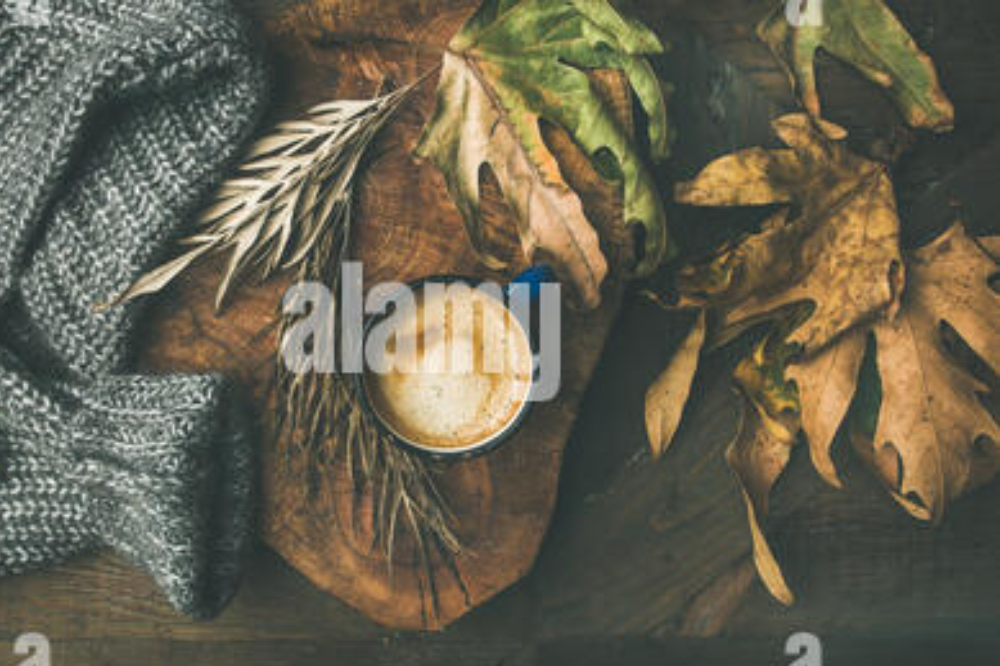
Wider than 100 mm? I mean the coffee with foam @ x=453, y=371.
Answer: No
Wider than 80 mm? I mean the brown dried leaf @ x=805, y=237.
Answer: Yes
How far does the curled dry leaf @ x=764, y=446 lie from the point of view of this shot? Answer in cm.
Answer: 60.1 cm
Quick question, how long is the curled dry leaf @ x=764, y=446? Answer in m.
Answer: 0.125 m
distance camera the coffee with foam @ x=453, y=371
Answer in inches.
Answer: 22.8 in
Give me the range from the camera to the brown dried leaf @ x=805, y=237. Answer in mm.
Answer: 581 mm
